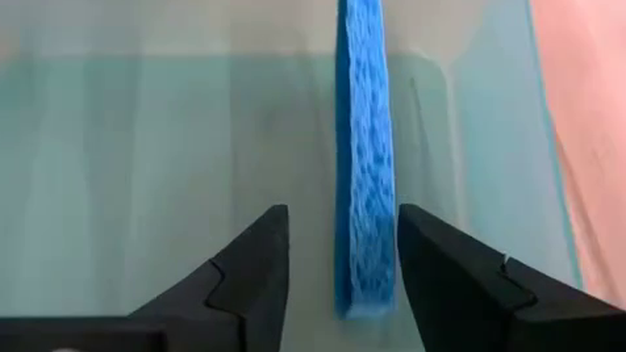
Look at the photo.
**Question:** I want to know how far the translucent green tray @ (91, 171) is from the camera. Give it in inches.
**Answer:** around 7.6 inches

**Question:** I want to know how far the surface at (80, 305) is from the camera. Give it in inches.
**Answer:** around 6.8 inches

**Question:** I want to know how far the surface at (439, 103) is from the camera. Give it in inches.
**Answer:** around 7.6 inches

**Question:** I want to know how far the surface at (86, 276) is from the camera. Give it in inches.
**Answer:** around 7.0 inches

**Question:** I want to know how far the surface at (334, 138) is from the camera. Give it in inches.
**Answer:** around 7.5 inches

